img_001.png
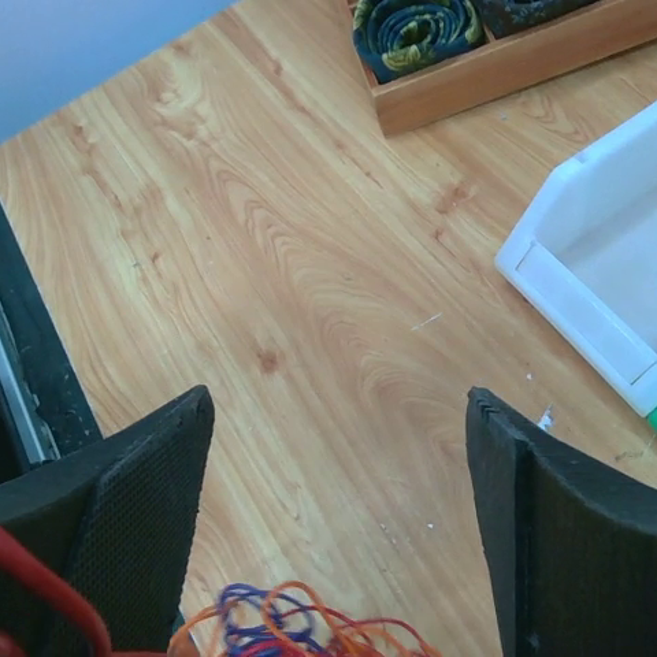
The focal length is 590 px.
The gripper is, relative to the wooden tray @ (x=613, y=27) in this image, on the left.
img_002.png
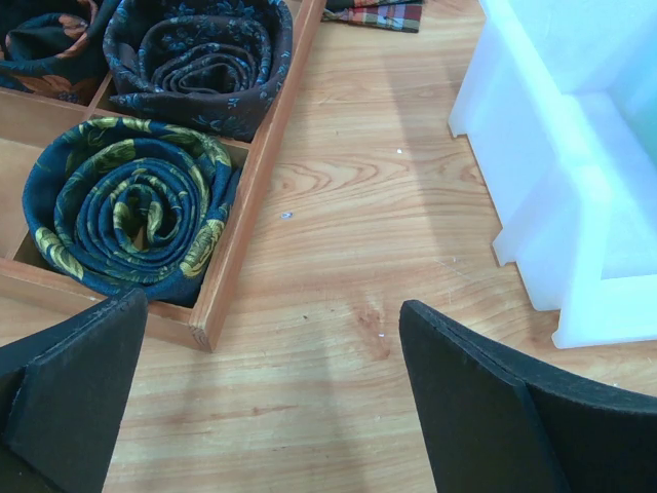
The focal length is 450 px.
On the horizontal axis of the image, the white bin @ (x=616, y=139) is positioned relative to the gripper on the right.
